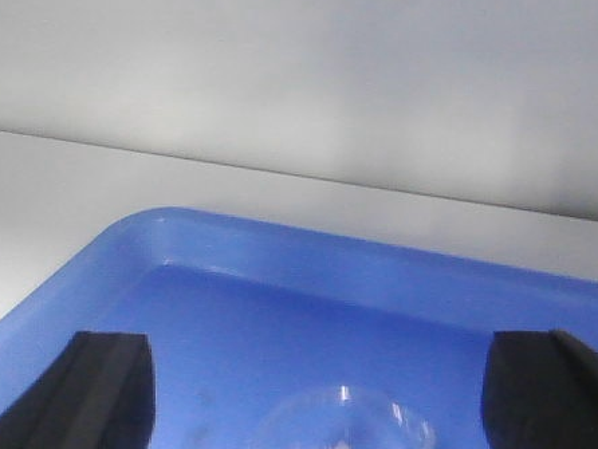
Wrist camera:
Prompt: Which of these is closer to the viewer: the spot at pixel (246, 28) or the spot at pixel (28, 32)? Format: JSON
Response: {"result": "spot at pixel (246, 28)"}

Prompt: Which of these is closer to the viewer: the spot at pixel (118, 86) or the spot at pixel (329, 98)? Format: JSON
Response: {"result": "spot at pixel (329, 98)"}

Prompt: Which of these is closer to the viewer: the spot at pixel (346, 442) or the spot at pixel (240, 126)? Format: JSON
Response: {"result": "spot at pixel (346, 442)"}

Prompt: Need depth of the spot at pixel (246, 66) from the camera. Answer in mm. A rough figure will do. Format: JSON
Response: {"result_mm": 497}

